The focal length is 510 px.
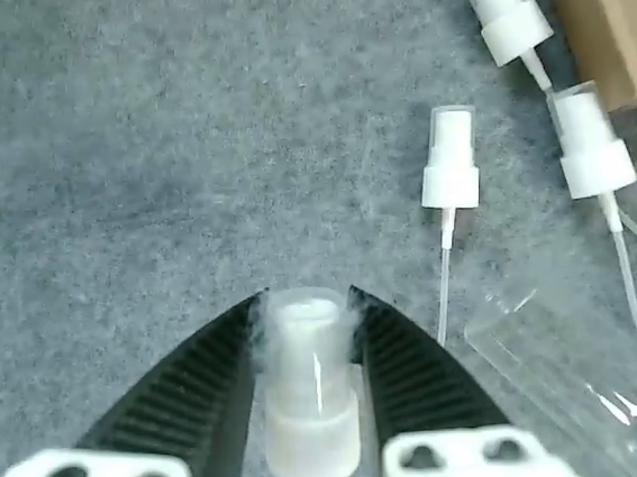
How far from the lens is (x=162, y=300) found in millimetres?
248

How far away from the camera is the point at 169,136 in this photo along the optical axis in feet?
0.79

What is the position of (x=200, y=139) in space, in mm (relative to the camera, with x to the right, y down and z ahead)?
(-56, -47, 239)

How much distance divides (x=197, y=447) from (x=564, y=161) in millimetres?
174

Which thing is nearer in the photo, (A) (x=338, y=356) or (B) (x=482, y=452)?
(B) (x=482, y=452)

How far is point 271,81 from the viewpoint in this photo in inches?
9.11

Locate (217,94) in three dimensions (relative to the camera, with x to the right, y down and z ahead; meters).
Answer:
(-0.047, -0.067, 0.236)

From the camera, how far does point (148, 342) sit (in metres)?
0.25

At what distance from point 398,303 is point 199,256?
0.316ft

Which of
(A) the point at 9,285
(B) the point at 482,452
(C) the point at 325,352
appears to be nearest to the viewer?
(B) the point at 482,452

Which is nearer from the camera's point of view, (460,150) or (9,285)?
(460,150)

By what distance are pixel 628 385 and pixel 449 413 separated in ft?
0.55

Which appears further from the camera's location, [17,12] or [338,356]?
[17,12]

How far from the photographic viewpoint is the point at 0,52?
0.26 metres

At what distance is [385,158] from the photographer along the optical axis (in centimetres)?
22.5

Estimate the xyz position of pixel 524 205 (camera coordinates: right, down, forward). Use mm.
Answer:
(86, -14, 216)

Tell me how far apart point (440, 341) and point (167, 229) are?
138 millimetres

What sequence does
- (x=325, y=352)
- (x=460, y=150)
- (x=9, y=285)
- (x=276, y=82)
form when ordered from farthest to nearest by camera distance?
(x=9, y=285)
(x=276, y=82)
(x=460, y=150)
(x=325, y=352)

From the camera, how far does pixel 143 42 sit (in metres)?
0.24

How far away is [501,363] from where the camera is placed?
22.2 cm

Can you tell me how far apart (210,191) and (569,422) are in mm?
187

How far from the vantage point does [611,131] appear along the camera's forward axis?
191 mm

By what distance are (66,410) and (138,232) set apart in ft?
0.33
